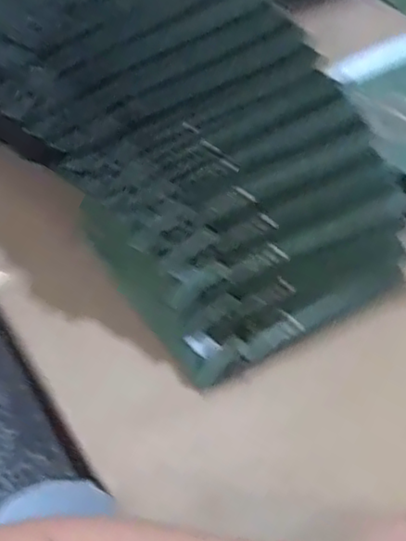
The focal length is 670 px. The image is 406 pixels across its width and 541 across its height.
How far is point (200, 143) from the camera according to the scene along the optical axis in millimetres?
620

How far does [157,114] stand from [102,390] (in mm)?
261

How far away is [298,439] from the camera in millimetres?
607

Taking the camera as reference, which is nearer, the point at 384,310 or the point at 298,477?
the point at 298,477

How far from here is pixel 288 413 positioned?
0.623 m

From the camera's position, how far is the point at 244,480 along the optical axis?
0.589 metres

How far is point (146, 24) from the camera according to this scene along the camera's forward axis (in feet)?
2.068

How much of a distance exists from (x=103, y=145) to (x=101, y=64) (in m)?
0.074

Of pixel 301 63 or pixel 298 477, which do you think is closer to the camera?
pixel 298 477

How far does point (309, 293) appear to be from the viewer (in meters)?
0.642

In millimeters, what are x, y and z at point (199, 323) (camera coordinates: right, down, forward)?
(-2, 48, 603)

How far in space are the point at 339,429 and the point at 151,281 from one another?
0.221 m

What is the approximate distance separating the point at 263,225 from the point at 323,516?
264 millimetres

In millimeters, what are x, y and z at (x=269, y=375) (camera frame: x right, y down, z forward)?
(65, 103, 646)

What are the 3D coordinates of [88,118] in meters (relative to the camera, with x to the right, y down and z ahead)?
(-0.101, -0.135, 0.609)

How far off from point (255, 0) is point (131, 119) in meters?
0.165

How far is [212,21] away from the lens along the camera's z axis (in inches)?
25.17

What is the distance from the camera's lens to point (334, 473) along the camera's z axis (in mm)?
584

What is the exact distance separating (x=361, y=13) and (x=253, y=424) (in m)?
0.857

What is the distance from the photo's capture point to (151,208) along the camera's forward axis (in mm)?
609

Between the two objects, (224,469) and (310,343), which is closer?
(224,469)
